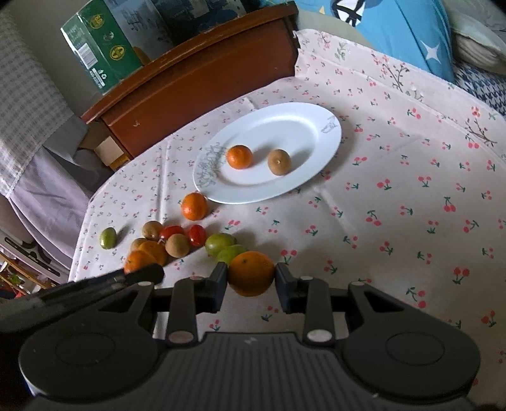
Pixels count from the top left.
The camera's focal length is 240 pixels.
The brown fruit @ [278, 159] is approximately 2.5 centimetres in width.
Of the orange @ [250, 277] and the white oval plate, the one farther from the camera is the white oval plate.
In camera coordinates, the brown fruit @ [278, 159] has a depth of 24.3 centimetres.
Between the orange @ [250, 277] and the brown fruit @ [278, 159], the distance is 15.1 centimetres.
